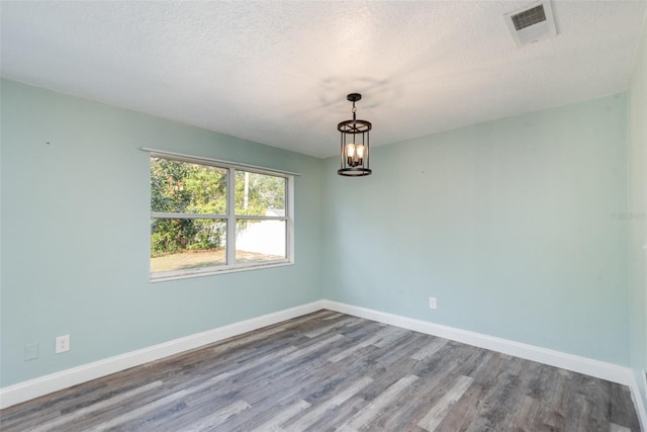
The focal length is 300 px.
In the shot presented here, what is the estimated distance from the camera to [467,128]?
337 centimetres

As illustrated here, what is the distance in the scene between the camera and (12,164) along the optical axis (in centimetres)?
229

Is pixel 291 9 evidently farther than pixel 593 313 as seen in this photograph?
No

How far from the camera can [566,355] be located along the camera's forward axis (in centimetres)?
272

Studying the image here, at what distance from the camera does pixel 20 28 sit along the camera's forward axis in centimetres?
171

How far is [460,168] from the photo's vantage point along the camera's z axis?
3.44 metres

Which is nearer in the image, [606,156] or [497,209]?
[606,156]

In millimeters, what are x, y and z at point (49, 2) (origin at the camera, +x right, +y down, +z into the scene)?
(-1381, -1073, 1517)

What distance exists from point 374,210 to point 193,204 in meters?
2.32

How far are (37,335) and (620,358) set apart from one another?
469 centimetres

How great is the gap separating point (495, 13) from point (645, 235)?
155 cm

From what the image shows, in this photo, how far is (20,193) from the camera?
7.60ft

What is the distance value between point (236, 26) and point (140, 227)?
2128mm

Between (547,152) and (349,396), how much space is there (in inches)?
111

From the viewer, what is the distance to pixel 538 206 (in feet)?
9.54

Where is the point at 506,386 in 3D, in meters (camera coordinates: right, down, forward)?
(1.49, 1.38, 2.44)

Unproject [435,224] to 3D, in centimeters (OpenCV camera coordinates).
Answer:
(134, 10, 362)

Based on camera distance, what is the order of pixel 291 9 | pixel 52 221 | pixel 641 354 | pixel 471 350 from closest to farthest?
pixel 291 9 < pixel 641 354 < pixel 52 221 < pixel 471 350

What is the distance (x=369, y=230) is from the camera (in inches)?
167

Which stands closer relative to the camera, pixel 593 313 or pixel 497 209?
pixel 593 313

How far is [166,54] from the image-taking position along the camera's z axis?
196 centimetres

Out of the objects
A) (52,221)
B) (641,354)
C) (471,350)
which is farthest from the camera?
(471,350)

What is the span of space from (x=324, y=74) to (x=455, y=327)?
3.00 m
